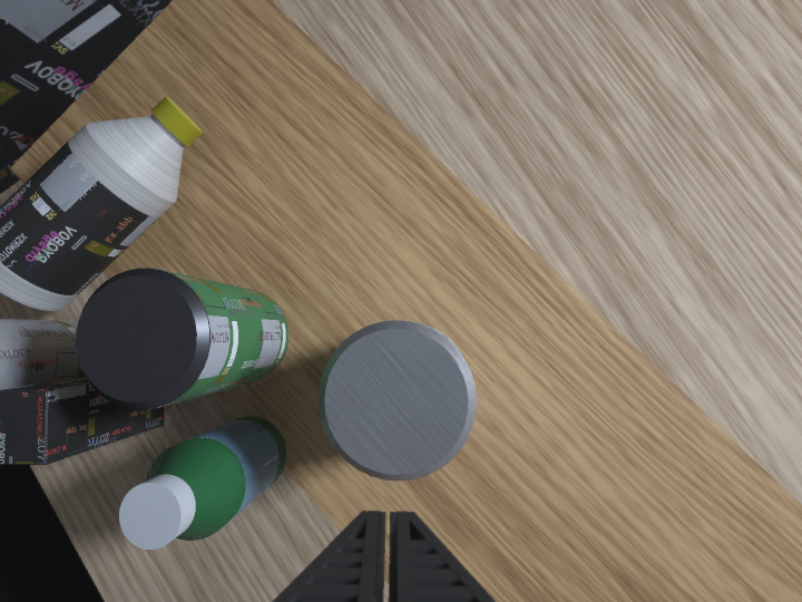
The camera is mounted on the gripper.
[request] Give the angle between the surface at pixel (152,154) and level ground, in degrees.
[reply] 54
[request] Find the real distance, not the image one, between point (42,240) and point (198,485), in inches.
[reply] 7.1
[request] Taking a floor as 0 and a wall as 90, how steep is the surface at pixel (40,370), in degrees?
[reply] 90
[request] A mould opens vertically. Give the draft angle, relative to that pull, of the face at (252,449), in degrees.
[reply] 0
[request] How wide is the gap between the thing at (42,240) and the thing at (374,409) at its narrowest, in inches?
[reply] 6.3
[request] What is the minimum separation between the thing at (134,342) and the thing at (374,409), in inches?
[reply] 2.0
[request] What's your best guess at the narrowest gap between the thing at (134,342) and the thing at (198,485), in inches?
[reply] 0.9
